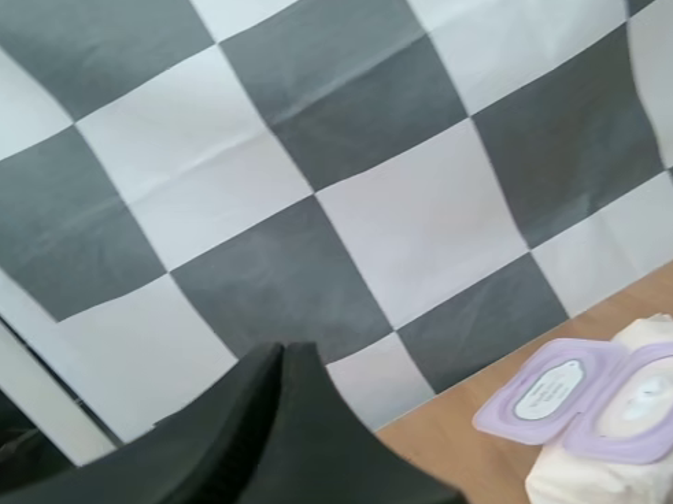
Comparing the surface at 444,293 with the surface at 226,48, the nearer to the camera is the surface at 226,48.
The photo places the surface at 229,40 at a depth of 44.1 cm.
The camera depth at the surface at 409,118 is 46.7 cm.
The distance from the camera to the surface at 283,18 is 44.0 cm.
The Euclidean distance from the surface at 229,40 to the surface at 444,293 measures 30.0 cm.
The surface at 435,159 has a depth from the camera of 48.0 cm.
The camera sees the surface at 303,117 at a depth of 46.2 cm.
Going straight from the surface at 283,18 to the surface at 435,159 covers 17.5 cm.
